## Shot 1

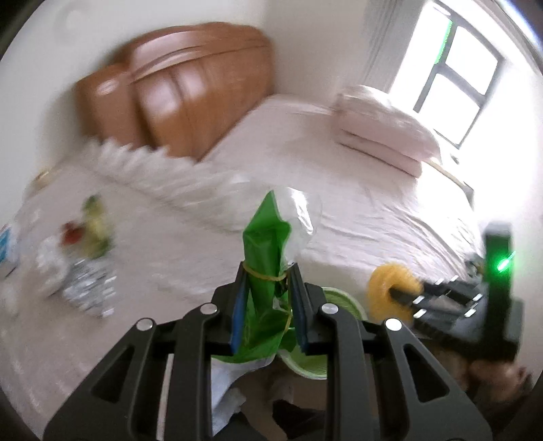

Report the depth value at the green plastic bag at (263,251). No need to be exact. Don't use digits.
ten centimetres

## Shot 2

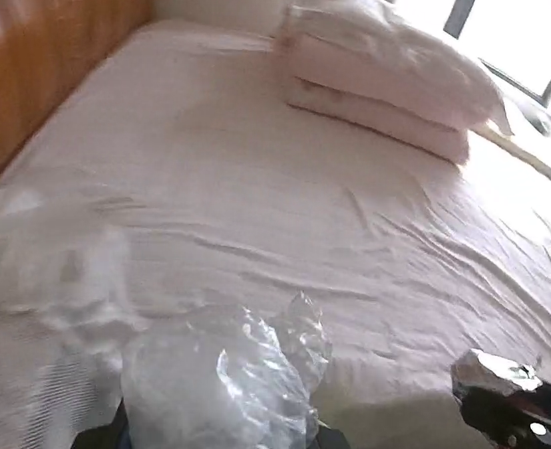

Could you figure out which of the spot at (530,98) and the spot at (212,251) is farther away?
the spot at (530,98)

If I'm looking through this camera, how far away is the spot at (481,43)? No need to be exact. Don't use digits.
two hundred twenty centimetres

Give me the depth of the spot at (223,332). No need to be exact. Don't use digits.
eleven centimetres

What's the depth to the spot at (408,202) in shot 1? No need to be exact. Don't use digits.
ninety-four centimetres

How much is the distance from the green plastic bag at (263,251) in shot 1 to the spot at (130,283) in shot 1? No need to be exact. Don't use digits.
twenty-three centimetres

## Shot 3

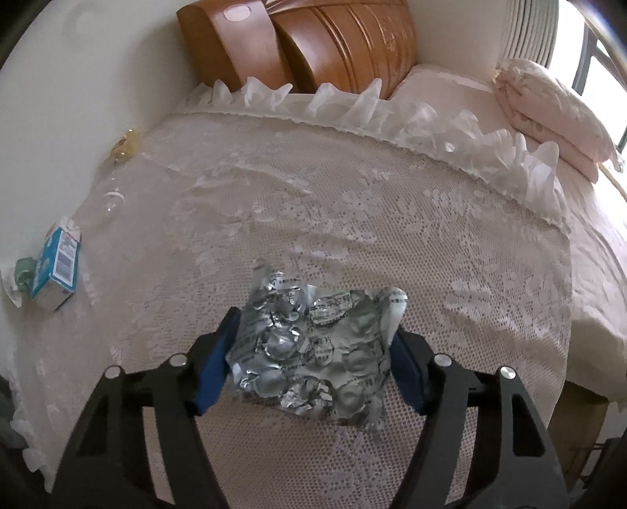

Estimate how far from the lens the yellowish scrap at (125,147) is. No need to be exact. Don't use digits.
twenty-six centimetres

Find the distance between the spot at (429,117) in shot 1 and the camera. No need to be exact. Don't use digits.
one hundred seventy-one centimetres

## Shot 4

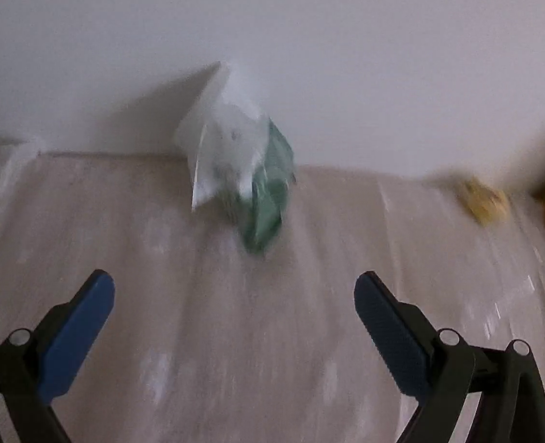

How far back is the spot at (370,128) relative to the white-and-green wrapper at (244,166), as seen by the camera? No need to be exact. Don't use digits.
six centimetres

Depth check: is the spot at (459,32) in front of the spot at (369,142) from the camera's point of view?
yes

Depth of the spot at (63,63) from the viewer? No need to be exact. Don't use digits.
fourteen centimetres

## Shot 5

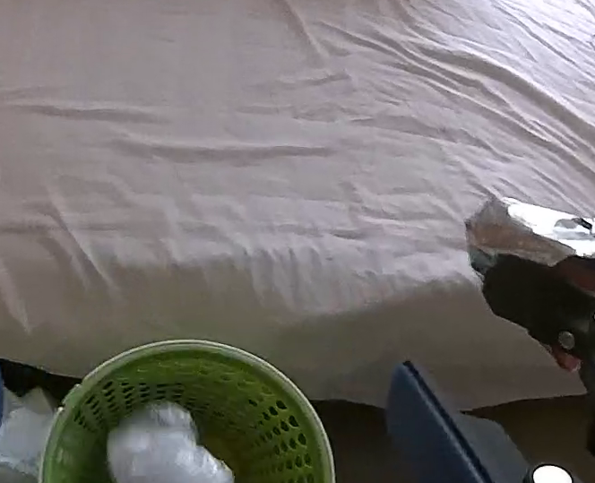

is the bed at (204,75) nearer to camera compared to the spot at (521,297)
no

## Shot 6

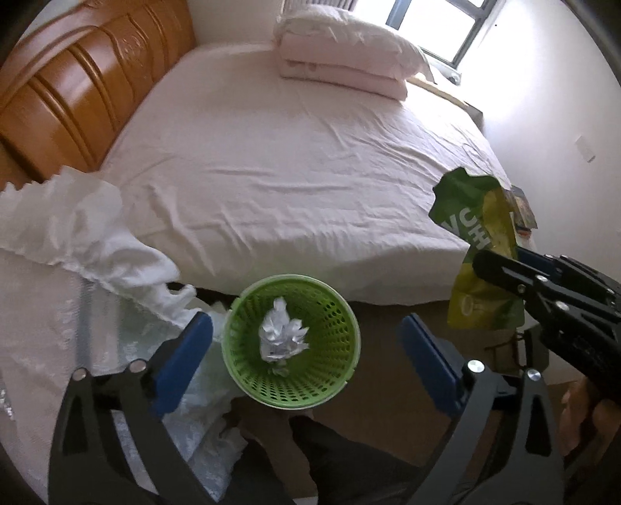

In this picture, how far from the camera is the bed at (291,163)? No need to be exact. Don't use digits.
sixty-four centimetres

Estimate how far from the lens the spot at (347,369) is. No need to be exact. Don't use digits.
forty-three centimetres

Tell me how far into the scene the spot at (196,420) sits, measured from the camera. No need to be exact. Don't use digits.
thirty-seven centimetres

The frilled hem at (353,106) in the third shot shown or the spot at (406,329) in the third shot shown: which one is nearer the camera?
the spot at (406,329) in the third shot shown

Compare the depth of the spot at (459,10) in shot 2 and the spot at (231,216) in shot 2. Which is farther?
the spot at (459,10) in shot 2

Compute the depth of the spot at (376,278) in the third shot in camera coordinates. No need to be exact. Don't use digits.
fourteen centimetres

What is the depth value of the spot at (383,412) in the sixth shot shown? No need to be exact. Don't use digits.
eighty-six centimetres

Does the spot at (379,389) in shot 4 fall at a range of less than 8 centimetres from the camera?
no

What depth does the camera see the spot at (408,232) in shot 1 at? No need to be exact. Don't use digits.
eighty-one centimetres

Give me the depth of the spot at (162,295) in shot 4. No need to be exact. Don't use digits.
seventeen centimetres

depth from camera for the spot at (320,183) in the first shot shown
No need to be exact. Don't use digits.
eighty-nine centimetres

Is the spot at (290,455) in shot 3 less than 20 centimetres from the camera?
yes

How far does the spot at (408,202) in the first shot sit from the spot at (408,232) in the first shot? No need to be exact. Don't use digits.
twenty-four centimetres

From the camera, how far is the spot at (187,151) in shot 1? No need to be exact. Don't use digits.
seventy-three centimetres

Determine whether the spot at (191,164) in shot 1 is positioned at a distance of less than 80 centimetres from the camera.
yes

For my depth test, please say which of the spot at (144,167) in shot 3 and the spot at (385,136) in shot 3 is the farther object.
the spot at (144,167) in shot 3

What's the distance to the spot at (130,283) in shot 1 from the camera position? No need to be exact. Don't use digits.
twenty-two centimetres

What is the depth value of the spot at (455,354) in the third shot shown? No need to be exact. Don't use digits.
eleven centimetres

